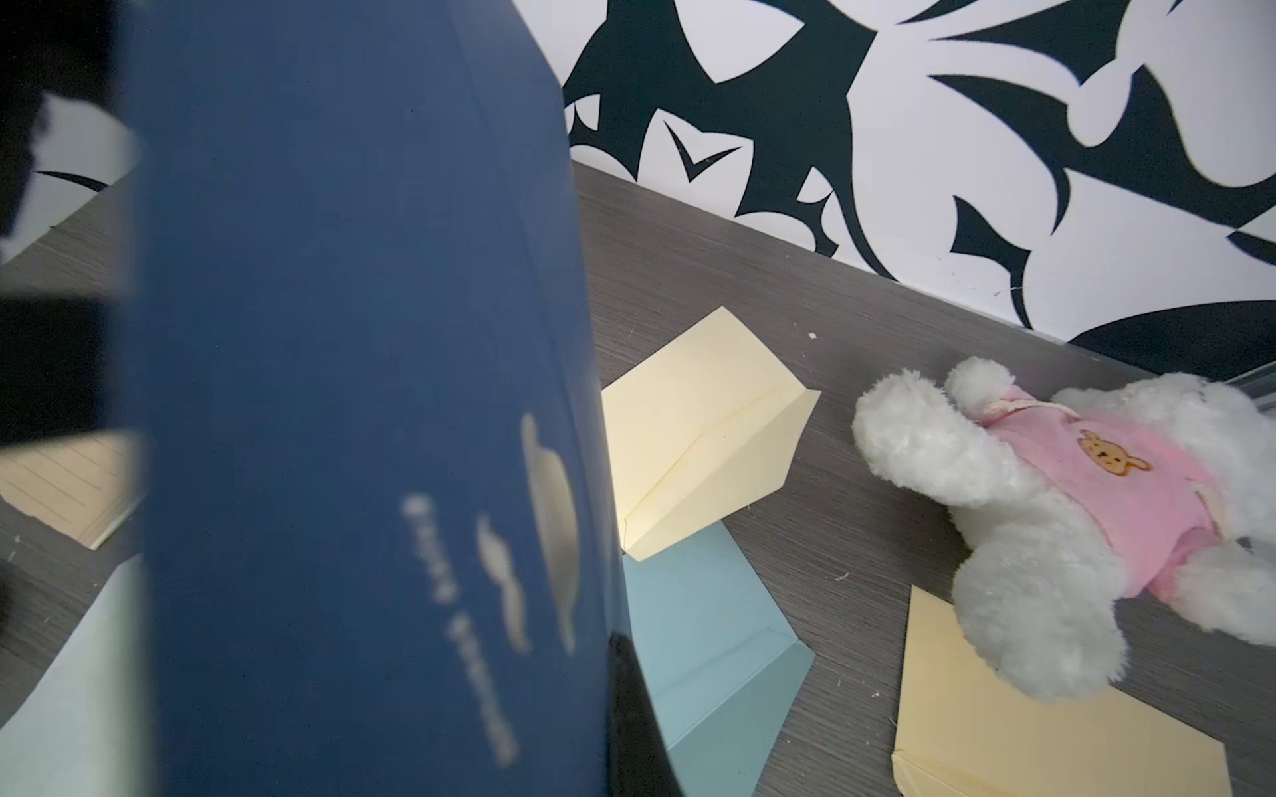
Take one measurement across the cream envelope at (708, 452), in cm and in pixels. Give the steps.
True span ≈ 14.8 cm
Edges: (644, 361), (745, 505)
Span in pixels = √((745 - 644)² + (505 - 361)²) = 176 px
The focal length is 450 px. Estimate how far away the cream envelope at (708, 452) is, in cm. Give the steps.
Distance = focal length × true span / span in pixels = 450 × 14.8 / 176 = 37.8 cm
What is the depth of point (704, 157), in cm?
48.5
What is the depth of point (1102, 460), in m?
0.303
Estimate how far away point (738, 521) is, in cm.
35.1
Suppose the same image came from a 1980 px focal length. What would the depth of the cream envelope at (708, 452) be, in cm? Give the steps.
Distance = focal length × true span / span in pixels = 1980 × 14.8 / 176 = 166.5 cm
